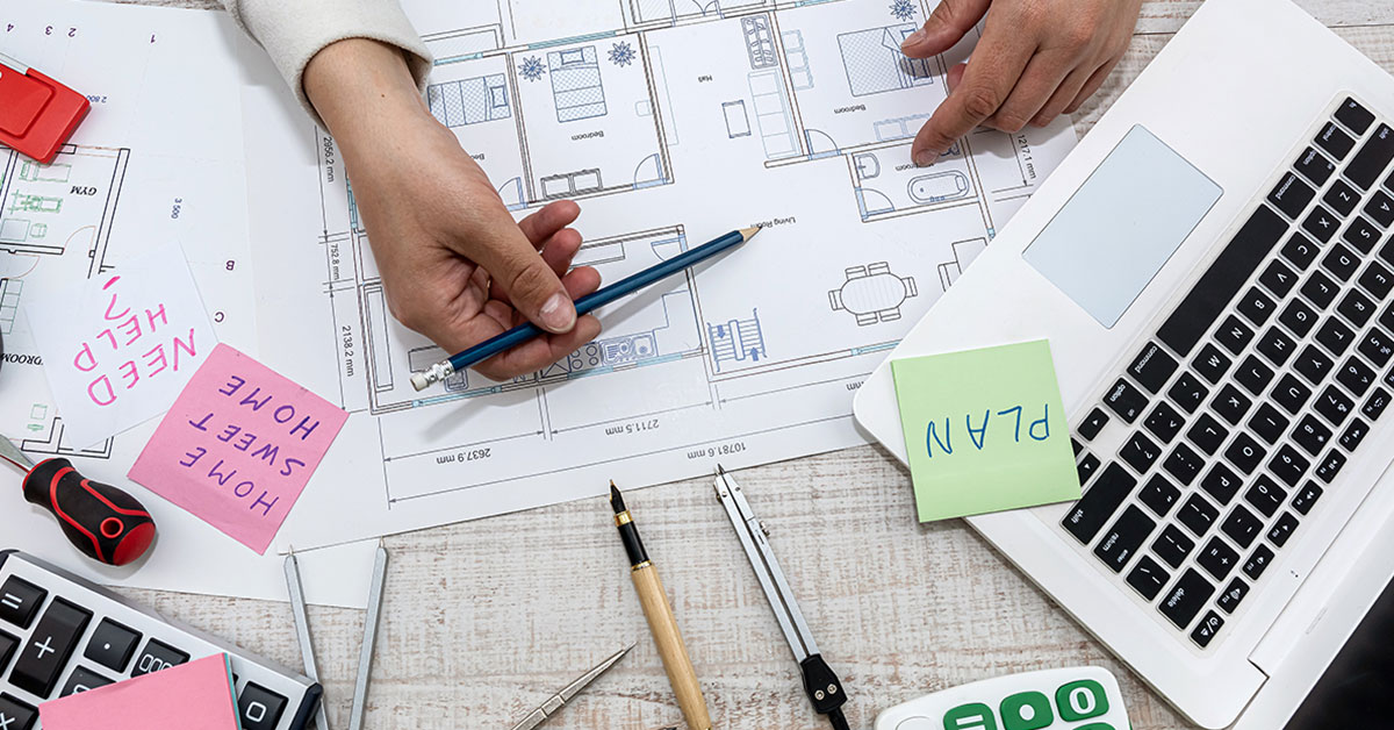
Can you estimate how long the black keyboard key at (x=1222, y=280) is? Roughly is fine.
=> 8 centimeters
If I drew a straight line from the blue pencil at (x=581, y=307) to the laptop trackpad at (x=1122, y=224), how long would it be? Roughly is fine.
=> 27 centimeters
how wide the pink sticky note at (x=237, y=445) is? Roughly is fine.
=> 8 centimeters
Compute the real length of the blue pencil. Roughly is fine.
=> 18 centimeters
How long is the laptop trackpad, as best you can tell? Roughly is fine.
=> 9 centimeters
